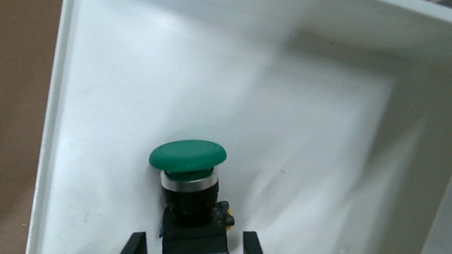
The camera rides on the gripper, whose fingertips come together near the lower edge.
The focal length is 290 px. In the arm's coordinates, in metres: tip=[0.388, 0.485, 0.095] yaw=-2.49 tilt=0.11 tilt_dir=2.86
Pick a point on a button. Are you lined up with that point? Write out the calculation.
Button: at (188, 205)
Spot straight below the gripper: (193, 235)
Offset right in the image: about -0.004 m
Offset up in the image: about 0.017 m
Image right, in the arm's axes = (cos(yaw), sin(yaw)) = (cos(-2.49), sin(-2.49)) = (-0.795, -0.606)
Image up, in the arm's axes = (-sin(yaw), cos(yaw)) = (0.606, -0.795)
Move = offset right * image right + offset up * image up = -0.004 * (-0.795, -0.606) + 0.017 * (0.606, -0.795) = (0.013, -0.011) m
Target = tip + move = (0.388, 0.485) + (0.013, -0.011) = (0.401, 0.474) m
Distance to move = sqrt(0.013^2 + (-0.011)^2) = 0.017 m
Lined up (within 0.02 m)? 0.017 < 0.02, so yes
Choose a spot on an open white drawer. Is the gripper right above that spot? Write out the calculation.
Open white drawer: at (55, 139)
Spot straight below the gripper: (193, 235)
Offset right in the image: about -0.101 m
Offset up in the image: about 0.048 m
Image right, in the arm's axes = (cos(yaw), sin(yaw)) = (cos(-2.49), sin(-2.49)) = (-0.795, -0.606)
Image up, in the arm's axes = (-sin(yaw), cos(yaw)) = (0.606, -0.795)
Move = offset right * image right + offset up * image up = -0.101 * (-0.795, -0.606) + 0.048 * (0.606, -0.795) = (0.109, 0.023) m
Target = tip + move = (0.388, 0.485) + (0.109, 0.023) = (0.497, 0.508) m
Distance to move = sqrt(0.109^2 + 0.023^2) = 0.111 m
Lined up (within 0.02 m)? 0.111 >= 0.02, so no
